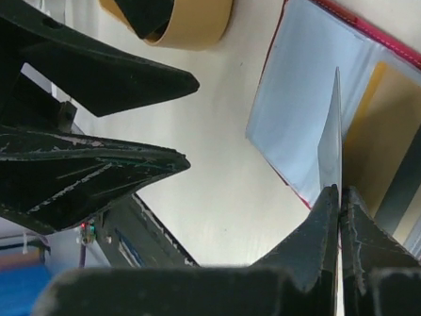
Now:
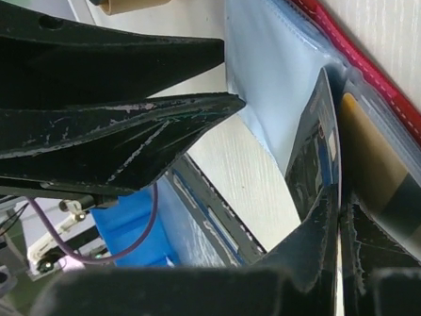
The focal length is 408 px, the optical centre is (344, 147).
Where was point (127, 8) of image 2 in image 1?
[168, 45]
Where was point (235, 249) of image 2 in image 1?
hidden
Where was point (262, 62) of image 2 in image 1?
[306, 82]
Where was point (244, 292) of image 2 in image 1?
on the gripper
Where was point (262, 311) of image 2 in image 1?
on the gripper
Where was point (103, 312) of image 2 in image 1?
on the gripper
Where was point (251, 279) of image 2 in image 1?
on the gripper
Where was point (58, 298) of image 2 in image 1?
on the gripper
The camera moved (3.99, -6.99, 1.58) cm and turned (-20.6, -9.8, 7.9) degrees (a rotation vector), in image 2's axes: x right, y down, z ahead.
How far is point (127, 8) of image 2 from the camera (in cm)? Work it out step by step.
In image 1: (168, 45)
Lens distortion: small
Corrected for the turn = (168, 45) rotated by (20.6, 9.8, -7.9) degrees = (202, -96)
Parallax in y = -96 - 8 = -104 px
Pixels from centre = -96 - 147 = -243 px
Depth = (focal length * move down - pixels from centre * move ahead) / parallax = (408 * (-6.99) - (-243) * 1.58) / (-104) = (-2851.92 - (-383.94)) / (-104) = -2467.98 / (-104) = 23.7 cm
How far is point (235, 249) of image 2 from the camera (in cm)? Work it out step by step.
In image 1: hidden, so can't triangulate
Depth: about 38.7 cm
